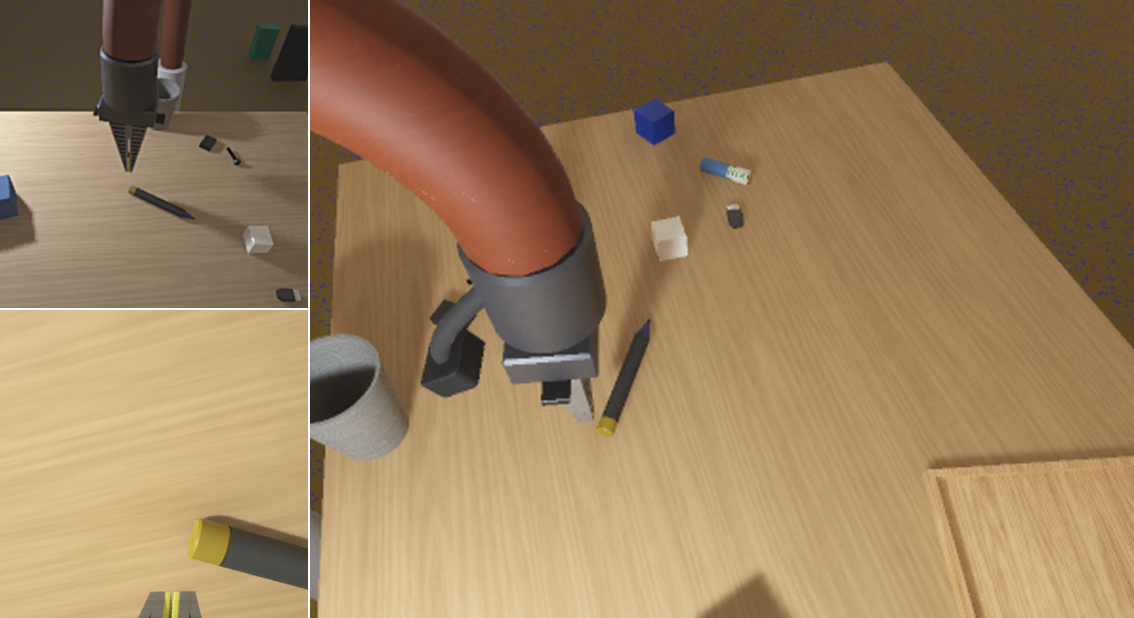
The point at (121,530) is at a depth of 15.2 cm.
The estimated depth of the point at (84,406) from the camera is 13.1 cm.
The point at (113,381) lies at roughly 12.6 cm from the camera.
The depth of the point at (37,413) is 13.4 cm.
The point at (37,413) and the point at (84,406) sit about 1.7 cm from each other.
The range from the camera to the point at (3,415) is 13.6 cm.
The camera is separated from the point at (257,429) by 12.7 cm.
